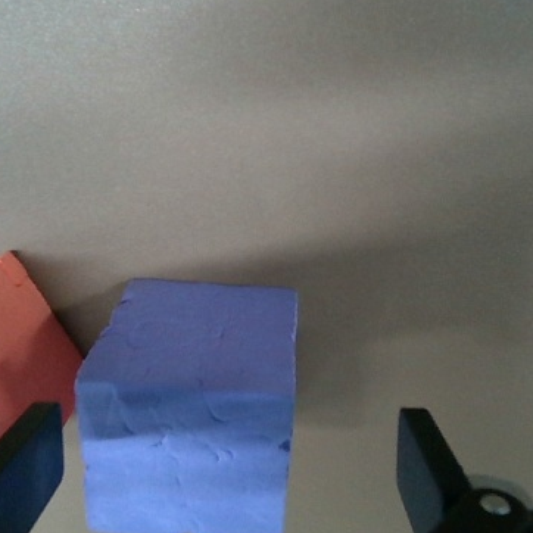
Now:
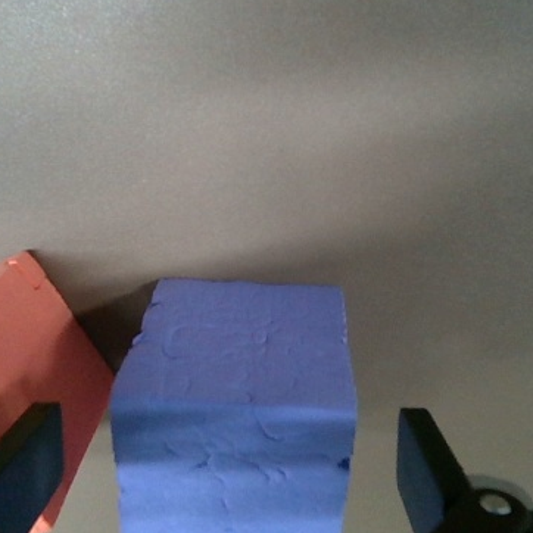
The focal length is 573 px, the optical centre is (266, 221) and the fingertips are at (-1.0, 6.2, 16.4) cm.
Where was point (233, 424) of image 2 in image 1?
[185, 407]
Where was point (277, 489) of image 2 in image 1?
[225, 468]
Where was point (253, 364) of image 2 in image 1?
[207, 355]
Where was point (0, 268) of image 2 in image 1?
out of view
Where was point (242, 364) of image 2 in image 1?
[197, 354]
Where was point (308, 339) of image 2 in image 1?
[259, 334]
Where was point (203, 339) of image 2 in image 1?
[165, 332]
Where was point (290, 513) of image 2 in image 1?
[238, 490]
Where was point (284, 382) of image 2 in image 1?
[233, 370]
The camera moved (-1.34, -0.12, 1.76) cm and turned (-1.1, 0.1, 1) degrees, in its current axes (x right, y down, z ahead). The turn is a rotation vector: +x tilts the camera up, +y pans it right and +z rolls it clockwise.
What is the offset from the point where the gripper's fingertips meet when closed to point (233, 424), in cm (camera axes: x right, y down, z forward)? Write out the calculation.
In image 1: (185, 407)
Lens distortion: small
With the camera's turn undone = (185, 407) rotated by (1.1, -0.1, -1) degrees = (188, 396)
Disparity in x = 188 − 233 = -45 px
Pixels from centre = 188 − 266 = -78 px
Depth = (focal length × move right − pixels from centre × move ahead) / disparity = (573 × (-1.34) − (-78) × 1.76) / (-45) = (-767.82 − (-137.28)) / (-45) = -630.54 / (-45) = 14.0 cm
Right of the camera = (x − centre x) × depth / focal length = (233 − 266) × 14.0 / 573 = -0.8 cm
Down from the camera = (y − centre y) × depth / focal length = (424 − 221) × 14.0 / 573 = 5.0 cm
From the fingertips = (right, down, depth) − fingertips = (-0.8, 5.0, 14.0) − (-1.0, 6.2, 16.4) = (0.2, -1.2, -2.4) cm
Between the fingers? maybe
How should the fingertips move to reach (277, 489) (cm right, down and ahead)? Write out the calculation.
In image 1: (225, 468)
Lens distortion: small
With the camera's turn undone = (225, 468) rotated by (1.1, -0.1, -1) degrees = (229, 456)
Disparity in x = 229 − 277 = -48 px
Pixels from centre = 229 − 266 = -37 px
Depth = (focal length × move right − pixels from centre × move ahead) / disparity = (573 × (-1.34) − (-37) × 1.76) / (-48) = (-767.82 − (-65.12)) / (-48) = -702.7 / (-48) = 14.6 cm
Right of the camera = (x − centre x) × depth / focal length = (277 − 266) × 14.6 / 573 = 0.3 cm
Down from the camera = (y − centre y) × depth / focal length = (489 − 221) × 14.6 / 573 = 6.8 cm
From the fingertips = (right, down, depth) − fingertips = (0.3, 6.8, 14.6) − (-1.0, 6.2, 16.4) = (1.3, 0.6, -1.8) cm
Between the fingers? yes
